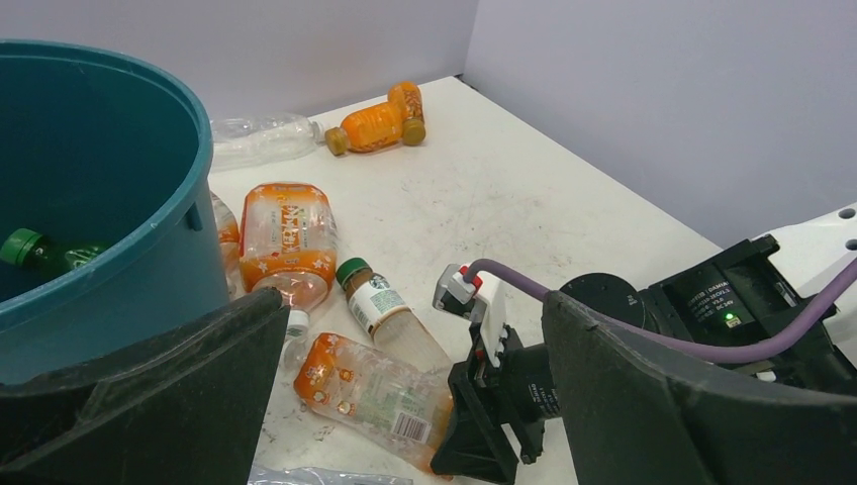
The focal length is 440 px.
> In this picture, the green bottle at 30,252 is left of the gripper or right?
Left, judging by the image.
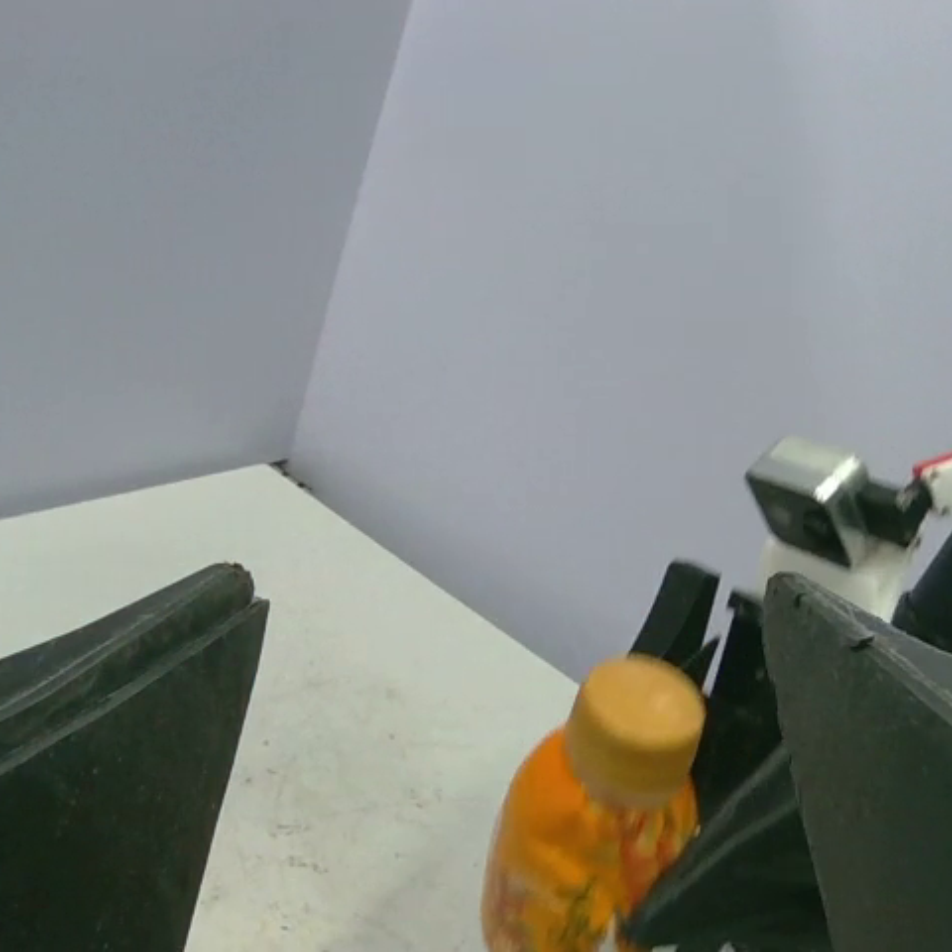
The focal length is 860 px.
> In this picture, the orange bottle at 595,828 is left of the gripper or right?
Right, judging by the image.
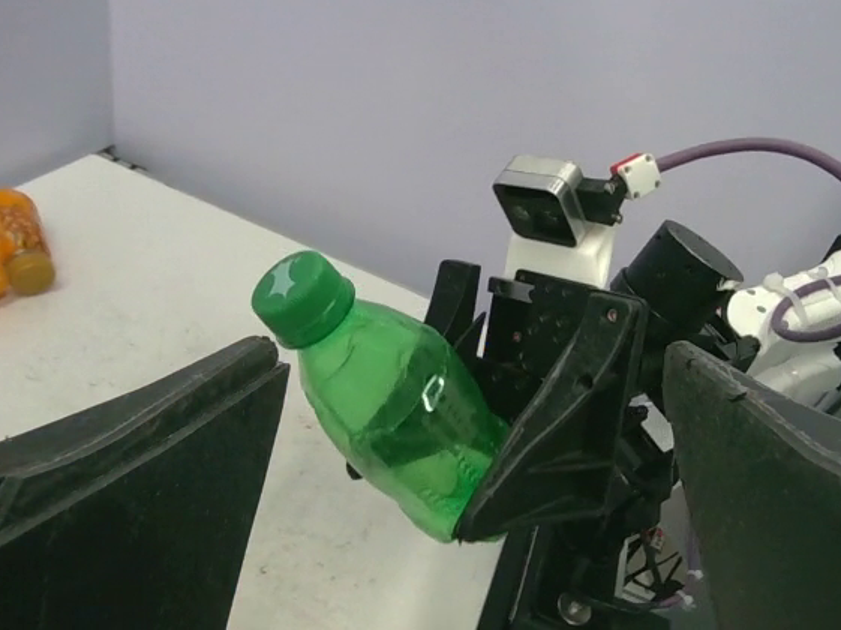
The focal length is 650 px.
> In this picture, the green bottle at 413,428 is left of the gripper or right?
Left, judging by the image.
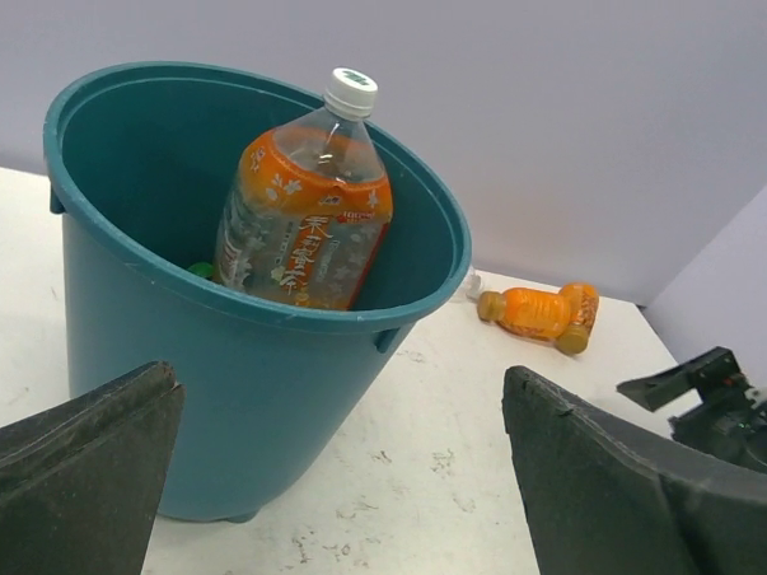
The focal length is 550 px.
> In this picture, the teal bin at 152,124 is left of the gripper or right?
Left, judging by the image.
